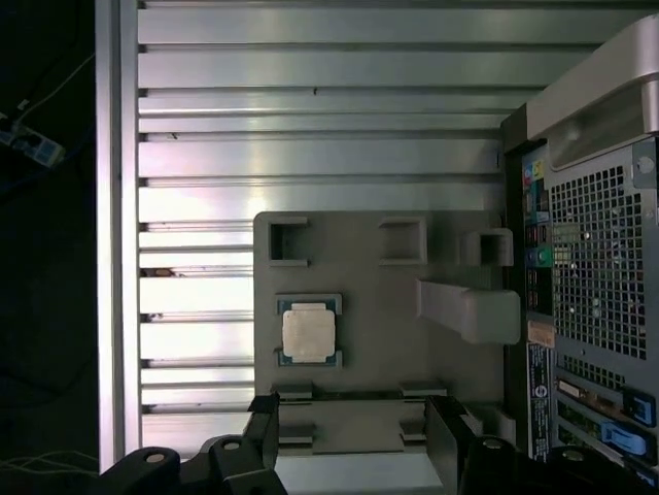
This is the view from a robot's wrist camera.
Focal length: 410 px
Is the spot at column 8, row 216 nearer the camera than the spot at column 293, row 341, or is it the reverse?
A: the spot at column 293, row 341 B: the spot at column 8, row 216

A

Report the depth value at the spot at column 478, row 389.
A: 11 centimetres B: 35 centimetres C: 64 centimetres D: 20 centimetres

B

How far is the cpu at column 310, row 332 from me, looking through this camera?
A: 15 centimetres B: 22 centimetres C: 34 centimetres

C

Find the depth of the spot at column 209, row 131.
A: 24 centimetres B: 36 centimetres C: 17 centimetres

B

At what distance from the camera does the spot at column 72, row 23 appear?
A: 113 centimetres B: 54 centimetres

A

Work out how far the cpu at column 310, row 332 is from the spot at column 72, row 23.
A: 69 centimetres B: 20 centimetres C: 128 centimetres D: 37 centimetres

C

